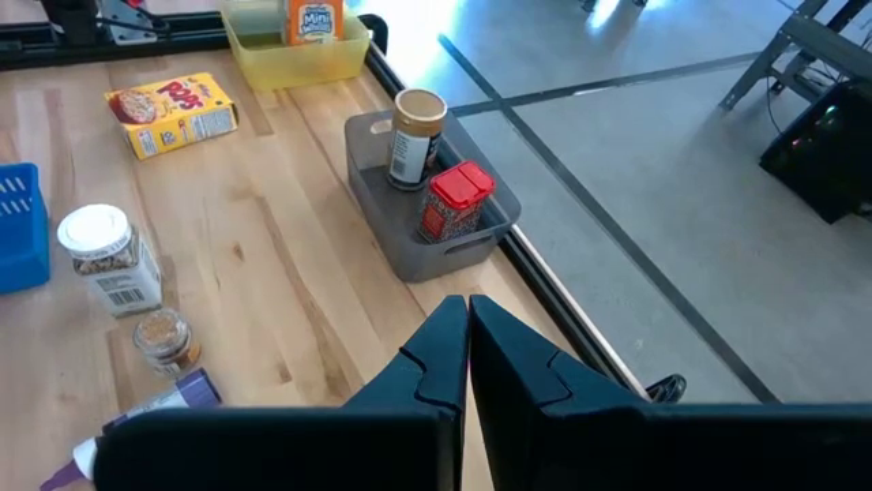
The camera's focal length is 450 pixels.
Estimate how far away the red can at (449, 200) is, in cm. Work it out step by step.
Real span ≈ 6.2 cm
Opposite edges: (429, 190), (480, 216)
Span in pixels = √((480 - 429)² + (216 - 190)²) = 57 px
Depth = focal length · real span / span in pixels = 450 · 6.2 / 57 = 48.9 cm
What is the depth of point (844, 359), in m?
1.684
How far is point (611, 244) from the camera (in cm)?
179.9
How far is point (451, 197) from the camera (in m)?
0.455
